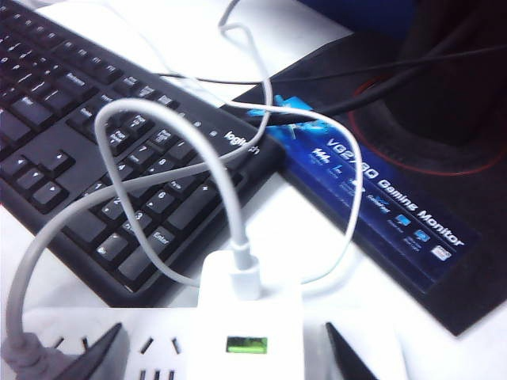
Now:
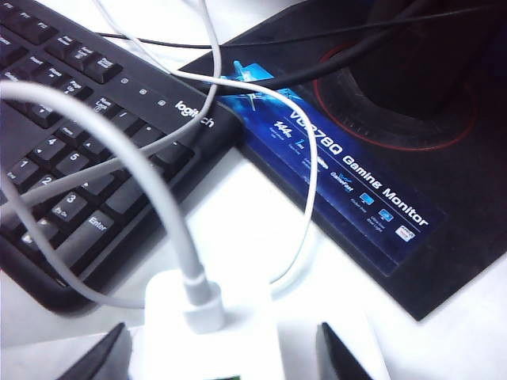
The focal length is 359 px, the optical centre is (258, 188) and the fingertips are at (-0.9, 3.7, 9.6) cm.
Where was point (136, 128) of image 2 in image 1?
[192, 155]
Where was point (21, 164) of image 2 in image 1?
[96, 186]
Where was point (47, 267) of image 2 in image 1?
[118, 274]
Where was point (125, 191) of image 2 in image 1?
[184, 209]
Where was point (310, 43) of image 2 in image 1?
[344, 78]
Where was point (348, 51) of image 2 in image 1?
[383, 85]
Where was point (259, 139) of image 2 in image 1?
[299, 164]
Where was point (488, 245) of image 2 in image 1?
out of view
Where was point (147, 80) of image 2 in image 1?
[201, 114]
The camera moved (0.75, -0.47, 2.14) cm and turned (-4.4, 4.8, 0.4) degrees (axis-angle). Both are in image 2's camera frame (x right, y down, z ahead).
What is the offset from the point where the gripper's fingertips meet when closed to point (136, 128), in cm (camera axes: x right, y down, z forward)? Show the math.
Match in image 1: (192, 155)
Lens distortion: small
Without the rotation = (192, 155) rotated by (4.4, -4.8, -0.4) degrees = (159, 127)
Shift in x = 159 - 136 = 23 px
Pixels from centre = 159 - 258 = -99 px
Depth = (focal length × move right - pixels from centre × move ahead) / shift = (359 × 0.75 - (-99) × 2.14) / 23 = (269.25 - (-211.86)) / 23 = 481.11 / 23 = 20.9 cm
Right of the camera = (x - centre x) × depth / focal length = (136 - 258) × 20.9 / 359 = -7.1 cm
Down from the camera = (y - centre y) × depth / focal length = (128 - 188) × 20.9 / 359 = -3.5 cm
Offset = (right, down, depth) - fingertips = (-7.1, -3.5, 20.9) - (-0.9, 3.7, 9.6) = (-6.2, -7.2, 11.3) cm
Is that point where the fingertips would close? no
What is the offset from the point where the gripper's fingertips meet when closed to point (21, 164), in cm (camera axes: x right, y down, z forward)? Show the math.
Match in image 1: (96, 186)
Lens distortion: small
Without the rotation = (96, 186) rotated by (4.4, -4.8, -0.4) degrees = (58, 159)
Shift in x = 58 - 21 = 37 px
Pixels from centre = 58 - 258 = -200 px
Depth = (focal length × move right - pixels from centre × move ahead) / shift = (359 × 0.75 - (-200) × 2.14) / 37 = (269.25 - (-428)) / 37 = 697.25 / 37 = 18.8 cm
Right of the camera = (x - centre x) × depth / focal length = (21 - 258) × 18.8 / 359 = -12.4 cm
Down from the camera = (y - centre y) × depth / focal length = (164 - 188) × 18.8 / 359 = -1.3 cm
Offset = (right, down, depth) - fingertips = (-12.4, -1.3, 18.8) - (-0.9, 3.7, 9.6) = (-11.5, -5.0, 9.2) cm
Is that point where the fingertips would close? no
